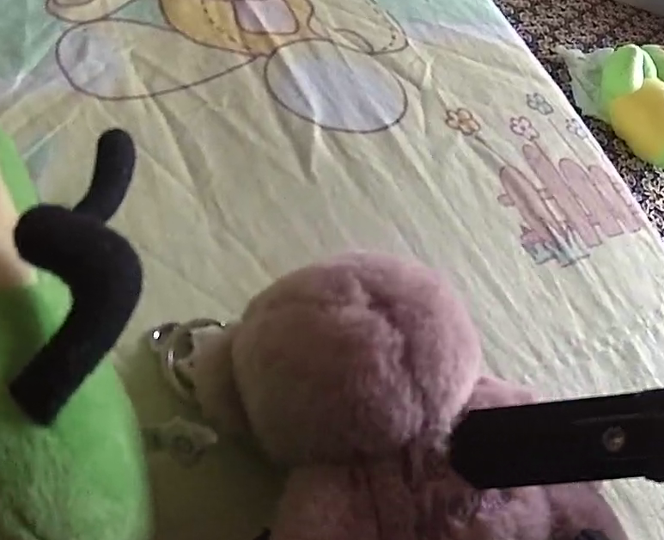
hey which is further back, the surface at (200, 487) or the pink bear at (375, 468)
Answer: I think the surface at (200, 487).
Distance, the surface at (172, 346) to the pink bear at (375, 468)? Give it in centimetres. No need to be exact.
Answer: It's about 8 cm.
What's the distance from my viewpoint to the surface at (499, 181)? Give it in centimetres. No need to be exact.
Answer: Close to 28 cm.
Tell me if the surface at (600, 283) is farther away than the surface at (186, 406).
Answer: Yes.
I'm checking: the surface at (226, 233) further than 30 cm from the camera?
Answer: No.
